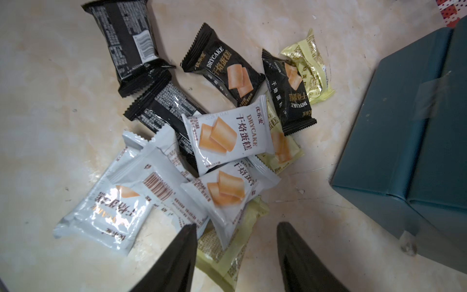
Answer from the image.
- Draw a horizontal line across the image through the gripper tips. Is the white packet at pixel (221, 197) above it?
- Yes.
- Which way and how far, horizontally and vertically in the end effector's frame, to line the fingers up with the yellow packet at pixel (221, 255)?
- Left 1.2 cm, down 5.4 cm.
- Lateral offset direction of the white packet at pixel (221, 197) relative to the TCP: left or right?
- Left.
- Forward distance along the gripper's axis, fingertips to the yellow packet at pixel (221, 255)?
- Roughly 2.2 cm.
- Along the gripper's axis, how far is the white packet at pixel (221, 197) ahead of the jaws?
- Roughly 3.6 cm.
